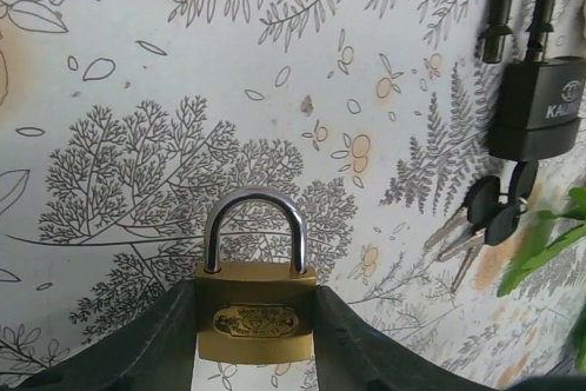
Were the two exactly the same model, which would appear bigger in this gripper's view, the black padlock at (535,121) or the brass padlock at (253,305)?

the brass padlock

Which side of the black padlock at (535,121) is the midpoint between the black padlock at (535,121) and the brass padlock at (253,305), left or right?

left

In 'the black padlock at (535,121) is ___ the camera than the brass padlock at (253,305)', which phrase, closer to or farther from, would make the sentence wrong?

closer to

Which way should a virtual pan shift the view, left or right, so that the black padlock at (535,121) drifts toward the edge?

left

